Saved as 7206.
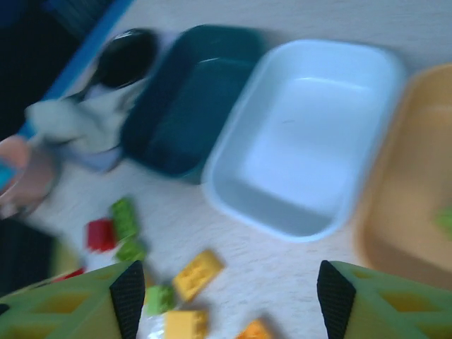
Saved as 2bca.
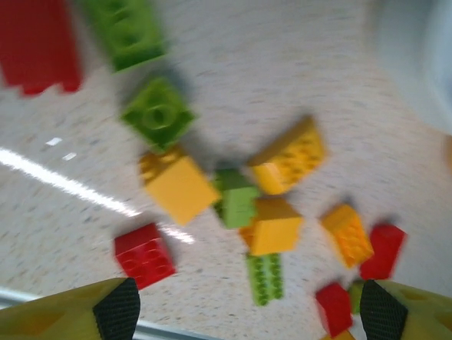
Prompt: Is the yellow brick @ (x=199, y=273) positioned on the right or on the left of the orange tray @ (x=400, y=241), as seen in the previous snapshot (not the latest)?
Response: left

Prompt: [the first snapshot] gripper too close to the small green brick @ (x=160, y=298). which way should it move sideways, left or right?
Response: right

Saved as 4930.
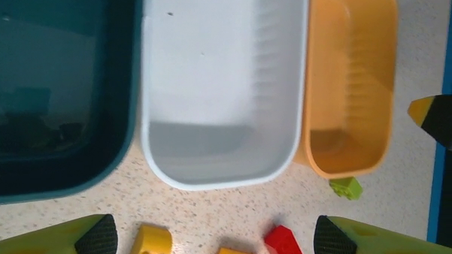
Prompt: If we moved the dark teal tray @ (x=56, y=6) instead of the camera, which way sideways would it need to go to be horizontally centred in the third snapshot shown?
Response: right

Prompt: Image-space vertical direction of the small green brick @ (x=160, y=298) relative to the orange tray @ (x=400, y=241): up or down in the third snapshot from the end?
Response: down

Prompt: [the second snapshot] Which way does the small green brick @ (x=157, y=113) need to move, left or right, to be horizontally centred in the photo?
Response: right

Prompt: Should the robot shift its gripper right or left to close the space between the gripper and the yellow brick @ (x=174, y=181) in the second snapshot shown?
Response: left

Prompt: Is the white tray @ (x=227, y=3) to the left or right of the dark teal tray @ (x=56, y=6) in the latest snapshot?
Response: right

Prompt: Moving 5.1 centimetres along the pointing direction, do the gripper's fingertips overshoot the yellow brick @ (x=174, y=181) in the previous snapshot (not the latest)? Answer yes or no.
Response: no

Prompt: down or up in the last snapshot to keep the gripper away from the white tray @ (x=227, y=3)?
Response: down

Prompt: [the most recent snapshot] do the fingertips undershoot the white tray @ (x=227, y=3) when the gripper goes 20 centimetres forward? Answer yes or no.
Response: yes

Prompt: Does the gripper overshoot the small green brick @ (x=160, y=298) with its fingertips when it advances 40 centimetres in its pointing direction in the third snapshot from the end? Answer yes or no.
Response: yes

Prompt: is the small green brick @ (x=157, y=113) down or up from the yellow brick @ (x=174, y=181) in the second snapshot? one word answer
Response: up

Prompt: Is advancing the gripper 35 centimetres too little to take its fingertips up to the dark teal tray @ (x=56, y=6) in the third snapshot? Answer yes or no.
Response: no

